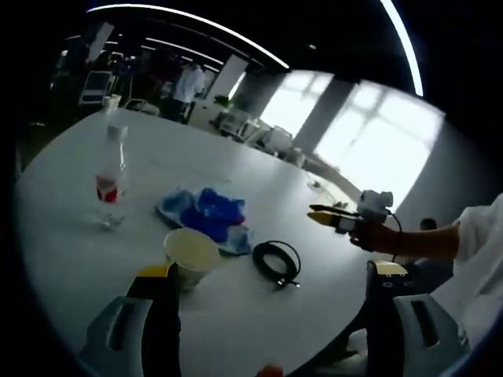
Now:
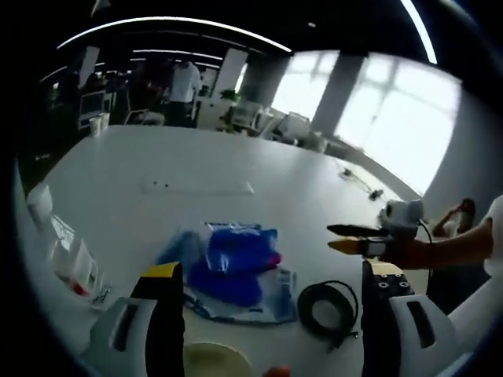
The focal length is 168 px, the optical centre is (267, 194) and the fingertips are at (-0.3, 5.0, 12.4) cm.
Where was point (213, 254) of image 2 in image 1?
[201, 204]
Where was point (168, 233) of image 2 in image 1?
[167, 190]
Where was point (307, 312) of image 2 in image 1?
[260, 258]
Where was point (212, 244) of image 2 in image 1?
[201, 197]
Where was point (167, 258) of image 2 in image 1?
[165, 206]
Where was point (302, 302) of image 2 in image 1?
[256, 249]
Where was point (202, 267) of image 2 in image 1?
[191, 211]
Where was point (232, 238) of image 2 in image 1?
[214, 197]
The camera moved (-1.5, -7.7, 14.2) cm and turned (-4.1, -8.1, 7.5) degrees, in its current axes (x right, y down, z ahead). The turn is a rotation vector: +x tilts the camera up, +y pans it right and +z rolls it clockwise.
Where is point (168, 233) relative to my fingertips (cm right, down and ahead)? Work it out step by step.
Same point in image 1: (167, 190)
Lens distortion: too large to triangulate
Estimated depth ≈ 25.6 cm
Right of the camera ≈ -17.8 cm
Down from the camera ≈ 7.1 cm
From the fingertips = (right, down, depth) - fingertips = (-17.8, 7.1, 25.6) - (-0.3, 5.0, 12.4) = (-17.5, 2.1, 13.2) cm
Would closing now pinch that exact spot? no
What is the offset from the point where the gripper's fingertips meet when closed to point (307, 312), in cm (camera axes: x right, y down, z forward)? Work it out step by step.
Same point in image 1: (260, 258)
Lens distortion: too large to triangulate
Estimated depth ≈ 20.7 cm
Right of the camera ≈ 6.2 cm
Down from the camera ≈ 18.5 cm
From the fingertips = (right, down, depth) - fingertips = (6.2, 18.5, 20.7) - (-0.3, 5.0, 12.4) = (6.5, 13.5, 8.3) cm
Would closing now pinch that exact spot? no
